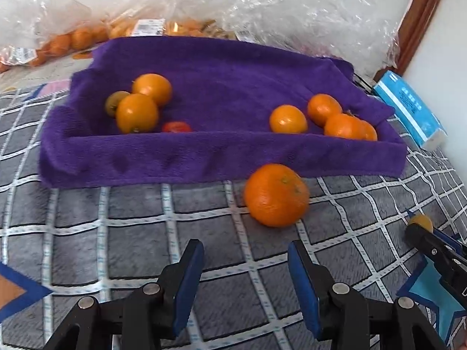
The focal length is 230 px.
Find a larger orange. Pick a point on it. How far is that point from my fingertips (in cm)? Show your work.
Where the fingertips would meet: pixel (244, 246), depth ≈ 13.1 cm
Larger orange: pixel (275, 193), depth ≈ 12.8 cm
Ahead = object depth − fingertip depth = 12.8 − 13.1 = -0.3 cm
Right of the fingertips ≈ 1.7 cm
Down from the fingertips ≈ -3.2 cm
Distance = √(ahead² + right² + down²) = √((-0.3)² + 1.7² + (-3.2)²) = 3.6 cm
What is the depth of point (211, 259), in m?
0.121
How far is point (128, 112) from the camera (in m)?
0.137
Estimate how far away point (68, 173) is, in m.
0.111
